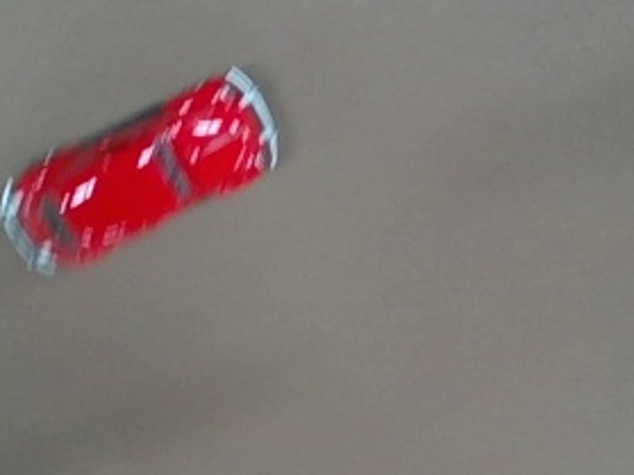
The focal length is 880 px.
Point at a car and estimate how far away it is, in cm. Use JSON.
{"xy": [96, 194], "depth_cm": 35.5}
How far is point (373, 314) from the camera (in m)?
0.408
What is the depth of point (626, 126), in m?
0.383
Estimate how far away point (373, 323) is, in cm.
41.0
